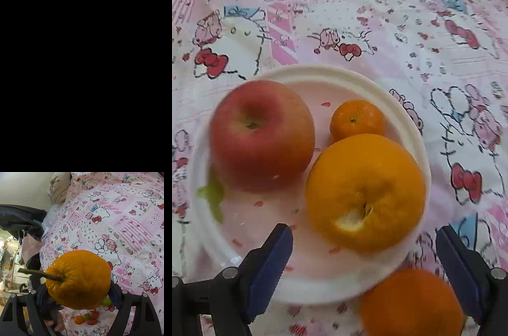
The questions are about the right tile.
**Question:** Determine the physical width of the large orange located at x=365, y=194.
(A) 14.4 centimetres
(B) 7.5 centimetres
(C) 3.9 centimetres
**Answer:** (B)

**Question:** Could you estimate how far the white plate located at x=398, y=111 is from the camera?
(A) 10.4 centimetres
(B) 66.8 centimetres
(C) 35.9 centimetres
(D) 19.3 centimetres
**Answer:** (D)

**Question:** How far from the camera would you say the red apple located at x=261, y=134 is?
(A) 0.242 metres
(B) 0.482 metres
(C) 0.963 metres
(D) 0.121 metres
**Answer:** (D)

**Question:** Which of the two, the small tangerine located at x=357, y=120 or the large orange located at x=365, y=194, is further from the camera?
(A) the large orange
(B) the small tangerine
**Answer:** (B)

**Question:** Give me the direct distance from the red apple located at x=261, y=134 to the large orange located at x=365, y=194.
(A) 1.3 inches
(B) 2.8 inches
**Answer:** (B)

